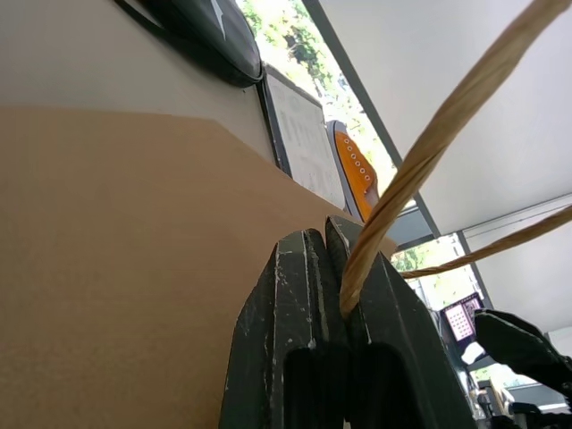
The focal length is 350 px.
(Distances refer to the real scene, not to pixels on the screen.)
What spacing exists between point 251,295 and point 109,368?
0.179 feet

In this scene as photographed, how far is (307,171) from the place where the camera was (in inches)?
20.83

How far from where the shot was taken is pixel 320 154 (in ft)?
1.944

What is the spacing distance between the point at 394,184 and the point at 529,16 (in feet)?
0.095

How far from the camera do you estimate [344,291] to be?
0.204ft

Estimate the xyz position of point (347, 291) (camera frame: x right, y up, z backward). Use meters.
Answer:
(0.010, -0.014, -0.062)

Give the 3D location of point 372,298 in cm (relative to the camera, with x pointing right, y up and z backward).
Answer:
(1.5, -1.5, -6.1)

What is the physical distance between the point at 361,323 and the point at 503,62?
0.044 m

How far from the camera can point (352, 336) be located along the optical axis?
5.9cm

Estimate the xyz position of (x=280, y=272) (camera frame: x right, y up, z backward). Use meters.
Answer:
(-0.001, -0.011, -0.069)

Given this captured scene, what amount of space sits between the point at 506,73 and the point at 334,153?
695 millimetres

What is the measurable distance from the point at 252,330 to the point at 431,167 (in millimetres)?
40

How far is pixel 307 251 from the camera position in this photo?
0.076 m

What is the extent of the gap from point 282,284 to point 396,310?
0.068 feet

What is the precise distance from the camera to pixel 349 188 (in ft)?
2.292

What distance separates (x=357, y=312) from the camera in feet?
0.198

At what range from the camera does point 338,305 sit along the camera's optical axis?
0.210 feet

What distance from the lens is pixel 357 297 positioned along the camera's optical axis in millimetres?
62
